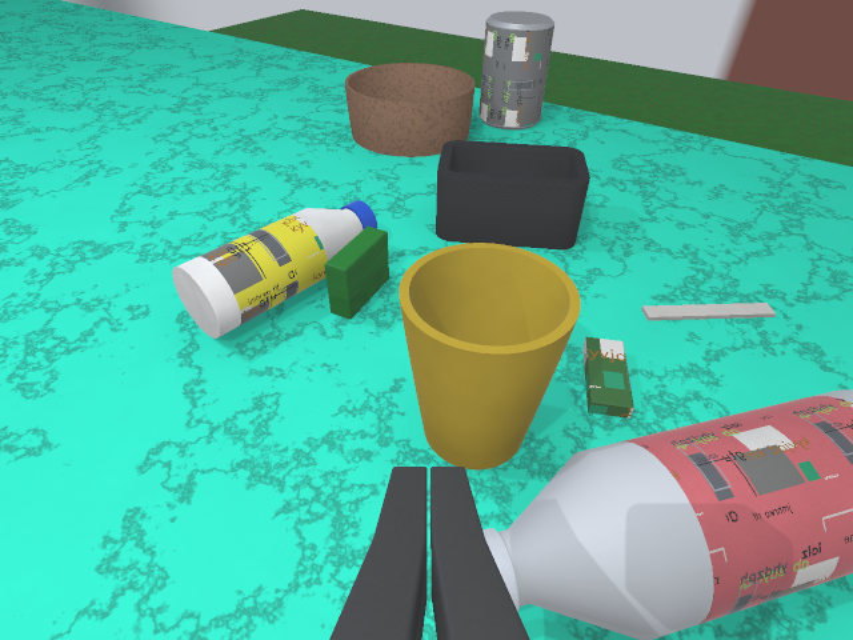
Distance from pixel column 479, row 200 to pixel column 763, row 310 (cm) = 21
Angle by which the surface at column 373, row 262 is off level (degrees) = 90
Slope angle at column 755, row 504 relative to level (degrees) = 24
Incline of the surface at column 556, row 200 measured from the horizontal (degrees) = 90
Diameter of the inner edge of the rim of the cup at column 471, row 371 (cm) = 7
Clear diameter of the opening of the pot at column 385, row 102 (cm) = 13
